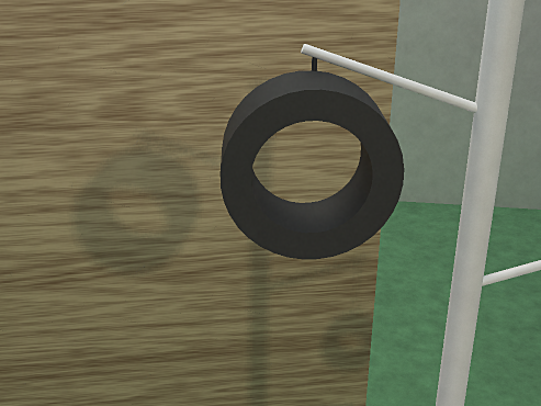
Pixel <500, 66>: more than 11in from the lens or not?
Answer: Yes.
Is the camera more than 100in away from pixel <12, 402>?
Answer: No.
Hey, which is nearer the camera, pixel <408, 335> or pixel <460, 330>? Tell me briefly.
Answer: Pixel <460, 330>, by the look of it.
How far is pixel <420, 308> from where the picture was taken? Tell me briefly.
Answer: I'd estimate 108.0in.
Estimate how far from the lens pixel <308, 47> is. Tell me briefly.
Answer: That's 18.6in.
